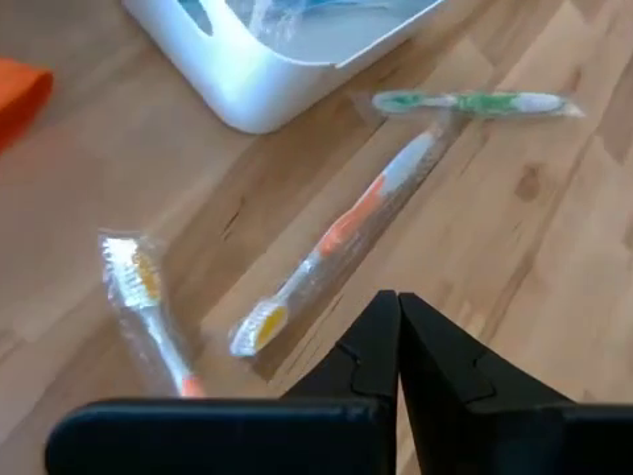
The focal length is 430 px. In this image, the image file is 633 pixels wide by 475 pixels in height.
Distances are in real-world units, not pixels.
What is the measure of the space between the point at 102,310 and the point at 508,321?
24.0 cm

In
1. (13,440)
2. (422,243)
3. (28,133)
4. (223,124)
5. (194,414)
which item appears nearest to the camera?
(194,414)

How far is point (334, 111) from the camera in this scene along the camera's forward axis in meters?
0.262

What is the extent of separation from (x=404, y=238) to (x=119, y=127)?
0.164 metres

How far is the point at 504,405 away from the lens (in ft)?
0.173

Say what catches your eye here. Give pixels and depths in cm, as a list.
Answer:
- loose toothbrushes (271, 321): 20.9 cm

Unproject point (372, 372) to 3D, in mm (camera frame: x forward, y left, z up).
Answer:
(64, -9, -20)

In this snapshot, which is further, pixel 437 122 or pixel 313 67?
pixel 437 122

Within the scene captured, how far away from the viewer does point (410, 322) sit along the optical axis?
0.269 ft

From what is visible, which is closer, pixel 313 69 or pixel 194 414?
pixel 194 414

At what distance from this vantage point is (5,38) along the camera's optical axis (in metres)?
0.202

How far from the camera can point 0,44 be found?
20.1 cm

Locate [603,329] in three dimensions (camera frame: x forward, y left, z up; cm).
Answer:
(31.4, -22.5, -7.2)

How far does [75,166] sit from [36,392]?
9.6cm

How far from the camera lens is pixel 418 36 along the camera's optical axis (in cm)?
30.6

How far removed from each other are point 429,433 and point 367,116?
22.8 cm

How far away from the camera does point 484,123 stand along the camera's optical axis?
31.2 cm

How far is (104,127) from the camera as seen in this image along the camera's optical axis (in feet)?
0.687
